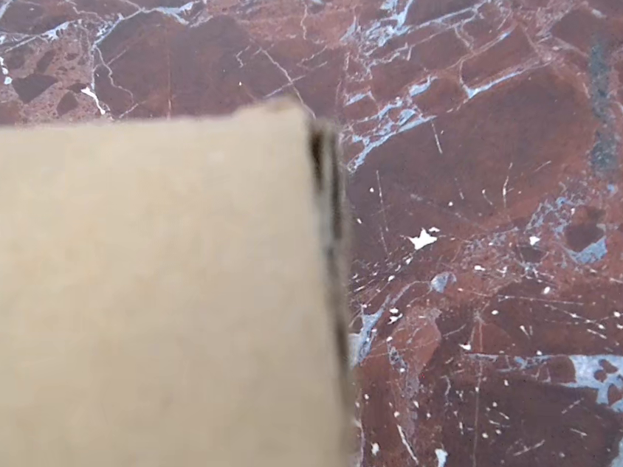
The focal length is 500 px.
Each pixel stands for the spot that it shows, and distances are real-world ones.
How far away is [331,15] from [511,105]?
12.5cm

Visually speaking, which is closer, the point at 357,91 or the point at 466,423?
the point at 466,423

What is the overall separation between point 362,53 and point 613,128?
5.57 inches

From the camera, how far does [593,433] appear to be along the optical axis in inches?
8.09

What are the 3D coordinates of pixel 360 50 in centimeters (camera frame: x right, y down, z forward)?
(2.8, -10.1, 32.0)

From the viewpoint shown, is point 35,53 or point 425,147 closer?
point 425,147

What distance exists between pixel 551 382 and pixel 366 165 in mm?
136

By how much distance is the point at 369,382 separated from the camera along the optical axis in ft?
0.733

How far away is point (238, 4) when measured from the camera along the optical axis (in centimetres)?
35.1

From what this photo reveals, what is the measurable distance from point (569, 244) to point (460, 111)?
0.296 ft

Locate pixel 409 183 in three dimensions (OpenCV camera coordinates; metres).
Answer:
(0.050, -0.023, 0.272)

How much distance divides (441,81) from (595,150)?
88 mm

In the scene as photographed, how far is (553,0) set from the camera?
0.322 meters

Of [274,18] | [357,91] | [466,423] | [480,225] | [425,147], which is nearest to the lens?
[466,423]

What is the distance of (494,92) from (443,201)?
0.072 metres

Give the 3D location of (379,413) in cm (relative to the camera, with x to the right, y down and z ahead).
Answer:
(3.0, 7.6, 21.6)

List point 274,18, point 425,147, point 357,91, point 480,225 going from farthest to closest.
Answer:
1. point 274,18
2. point 357,91
3. point 425,147
4. point 480,225

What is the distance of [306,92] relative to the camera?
1.011 ft

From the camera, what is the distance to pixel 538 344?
0.226 meters

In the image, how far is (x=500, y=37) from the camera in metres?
0.313

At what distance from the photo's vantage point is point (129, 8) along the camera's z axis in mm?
361

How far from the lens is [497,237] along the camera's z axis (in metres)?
0.252
